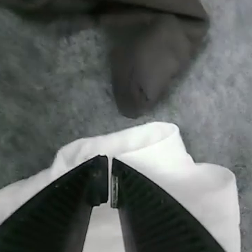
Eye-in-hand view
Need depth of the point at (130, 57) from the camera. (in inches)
5.5

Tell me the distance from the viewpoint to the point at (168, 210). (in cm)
10.1

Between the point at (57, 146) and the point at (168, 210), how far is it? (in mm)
75

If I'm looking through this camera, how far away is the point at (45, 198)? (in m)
0.104

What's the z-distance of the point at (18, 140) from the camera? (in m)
0.153

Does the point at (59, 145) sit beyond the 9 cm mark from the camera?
Yep.

